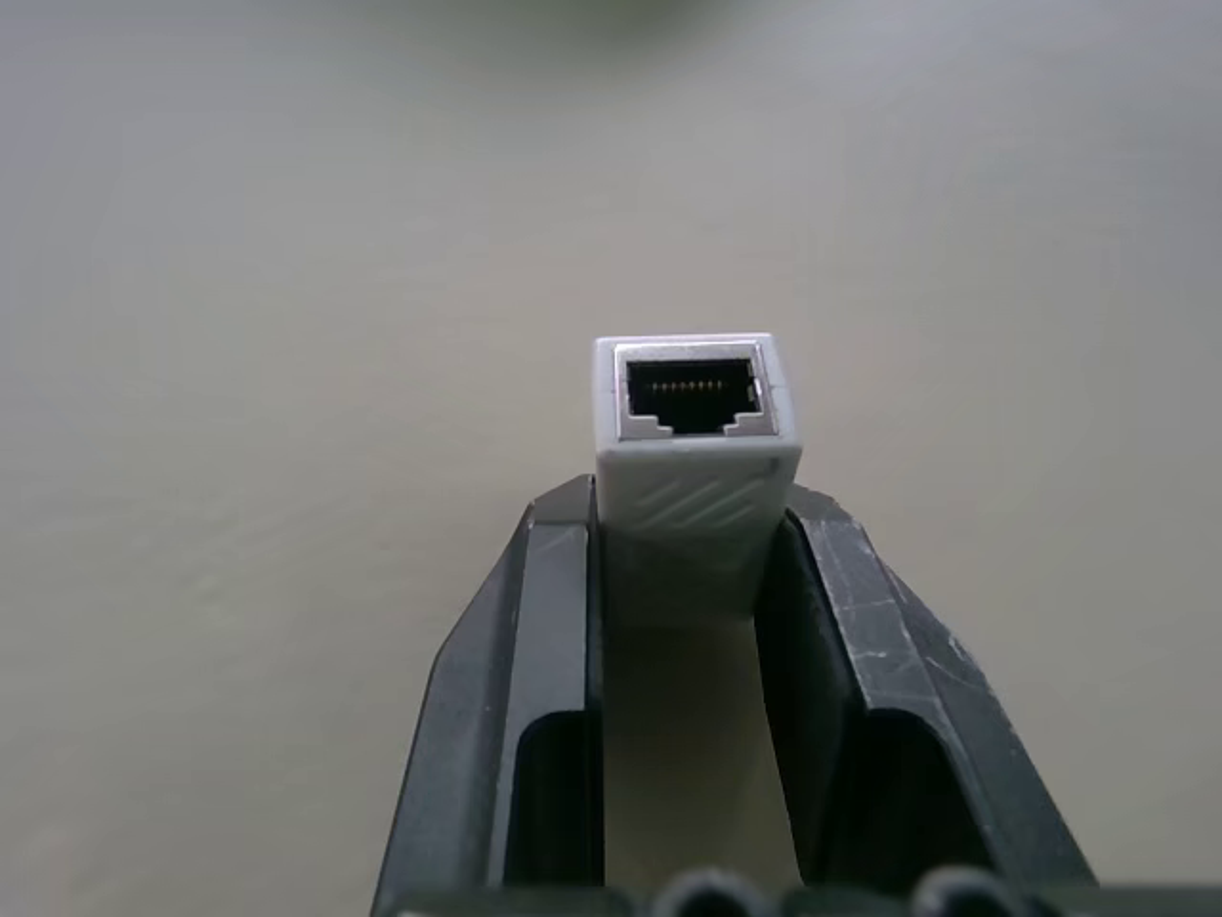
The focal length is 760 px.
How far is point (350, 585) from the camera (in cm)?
10.3
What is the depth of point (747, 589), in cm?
8.6
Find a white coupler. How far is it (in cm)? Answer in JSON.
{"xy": [694, 449], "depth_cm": 7.3}
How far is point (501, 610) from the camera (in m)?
0.069
